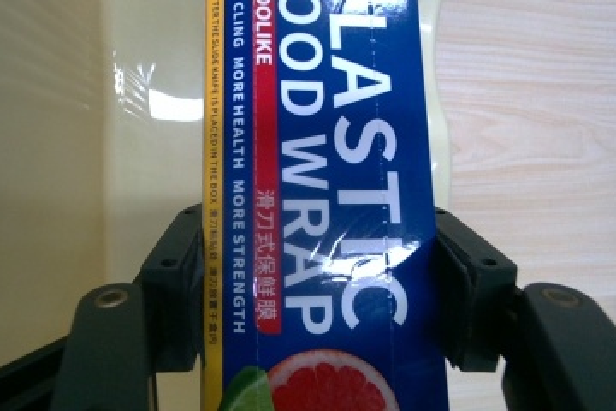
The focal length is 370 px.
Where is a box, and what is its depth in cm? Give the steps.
Pixel: (320, 303)
Edge pixels: (204, 205), (432, 205)
Size in the image = 432 - 204 = 228 px
Real size ≈ 5.4 cm
Depth = focal length · real size / size in the image = 370 · 5.4 / 228 = 8.8 cm
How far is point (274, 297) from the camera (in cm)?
8.3
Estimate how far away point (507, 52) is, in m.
0.287
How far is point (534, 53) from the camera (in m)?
0.292
